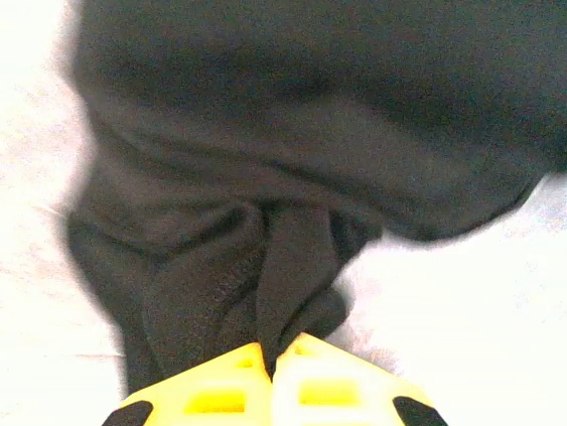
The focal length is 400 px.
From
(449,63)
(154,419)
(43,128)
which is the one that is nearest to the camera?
(154,419)

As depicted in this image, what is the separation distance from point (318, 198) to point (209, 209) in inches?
1.82

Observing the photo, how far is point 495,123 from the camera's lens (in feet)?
0.554

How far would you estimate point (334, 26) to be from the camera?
167 millimetres

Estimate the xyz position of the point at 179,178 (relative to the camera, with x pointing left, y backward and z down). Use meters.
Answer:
(0.046, -0.174, -0.015)

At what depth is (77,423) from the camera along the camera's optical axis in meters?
0.167

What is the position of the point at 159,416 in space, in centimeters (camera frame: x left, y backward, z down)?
(2.0, -6.2, 3.2)

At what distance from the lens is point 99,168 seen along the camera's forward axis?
0.599ft

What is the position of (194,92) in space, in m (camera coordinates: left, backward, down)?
(0.039, -0.174, -0.054)

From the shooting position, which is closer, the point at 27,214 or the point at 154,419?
the point at 154,419

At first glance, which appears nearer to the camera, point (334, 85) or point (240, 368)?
point (240, 368)

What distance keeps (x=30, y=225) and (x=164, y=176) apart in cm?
7.0

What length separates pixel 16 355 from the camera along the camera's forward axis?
0.562 feet

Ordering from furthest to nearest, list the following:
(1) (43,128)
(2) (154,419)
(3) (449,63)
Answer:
(1) (43,128) > (3) (449,63) > (2) (154,419)

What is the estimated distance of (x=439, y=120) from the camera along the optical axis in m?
0.168

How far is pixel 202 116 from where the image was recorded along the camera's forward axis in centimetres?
17.3

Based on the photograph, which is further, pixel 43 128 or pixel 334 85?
pixel 43 128

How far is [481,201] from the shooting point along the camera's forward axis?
0.176 m

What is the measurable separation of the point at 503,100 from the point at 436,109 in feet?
0.090

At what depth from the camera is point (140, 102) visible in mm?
176

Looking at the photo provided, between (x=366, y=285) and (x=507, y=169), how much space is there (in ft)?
0.261

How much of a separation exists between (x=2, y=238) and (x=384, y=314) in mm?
179

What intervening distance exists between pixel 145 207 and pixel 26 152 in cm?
7.2
